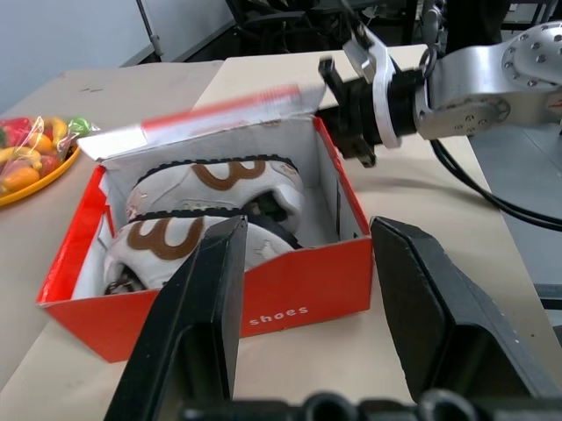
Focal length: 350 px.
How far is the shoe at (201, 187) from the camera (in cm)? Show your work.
True size ≈ 13.7 cm
Edge pixels: (137, 183), (302, 195)
Size in the image = √((302 − 137)² + (195 − 183)²) = 165 px
Distance = focal length × true size / size in the image = 350 × 13.7 / 165 = 29.1 cm
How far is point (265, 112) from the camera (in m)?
0.31
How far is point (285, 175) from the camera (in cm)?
28.8
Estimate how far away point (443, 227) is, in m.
0.30
